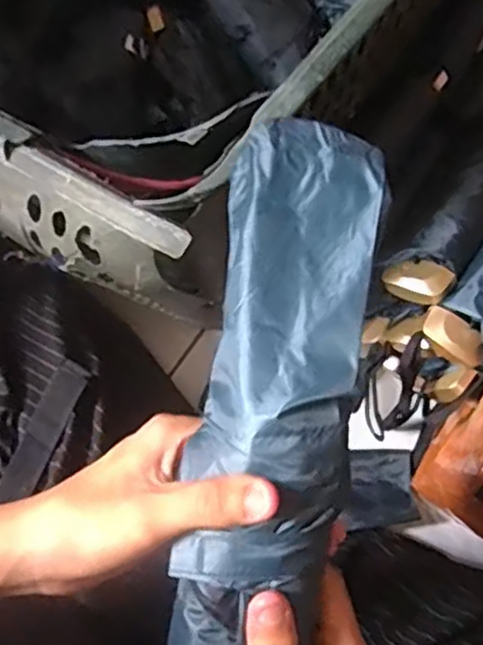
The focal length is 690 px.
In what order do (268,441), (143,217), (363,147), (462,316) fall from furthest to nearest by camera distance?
(462,316) → (143,217) → (363,147) → (268,441)

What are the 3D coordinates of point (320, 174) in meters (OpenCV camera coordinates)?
(0.034, -0.064, 0.305)

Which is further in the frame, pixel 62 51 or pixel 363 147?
pixel 62 51

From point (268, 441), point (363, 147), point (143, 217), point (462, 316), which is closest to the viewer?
point (268, 441)

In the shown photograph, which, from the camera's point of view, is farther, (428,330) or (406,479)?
(406,479)

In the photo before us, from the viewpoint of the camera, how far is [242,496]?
26.6 cm

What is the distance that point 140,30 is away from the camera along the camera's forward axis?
1.749 ft

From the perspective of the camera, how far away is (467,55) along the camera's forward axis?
0.645 meters

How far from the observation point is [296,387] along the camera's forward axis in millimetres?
275

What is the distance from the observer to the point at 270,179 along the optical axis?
30.7 centimetres

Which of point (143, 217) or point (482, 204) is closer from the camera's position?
point (143, 217)

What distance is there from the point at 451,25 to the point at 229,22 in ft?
0.841

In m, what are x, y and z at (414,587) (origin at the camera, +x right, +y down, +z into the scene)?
(0.137, 0.209, 0.531)

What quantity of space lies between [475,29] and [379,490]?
437 millimetres

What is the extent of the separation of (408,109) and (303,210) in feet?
0.953

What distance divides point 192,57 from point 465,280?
25.4cm

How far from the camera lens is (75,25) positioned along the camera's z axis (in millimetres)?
520

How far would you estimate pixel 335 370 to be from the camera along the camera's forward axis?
0.907 ft

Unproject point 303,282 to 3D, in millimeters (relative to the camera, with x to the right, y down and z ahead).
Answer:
(26, -16, 291)

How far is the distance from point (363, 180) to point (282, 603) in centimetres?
18.0

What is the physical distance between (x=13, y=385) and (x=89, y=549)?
263mm

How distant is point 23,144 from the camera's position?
1.151 ft

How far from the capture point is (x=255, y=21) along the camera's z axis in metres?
0.503
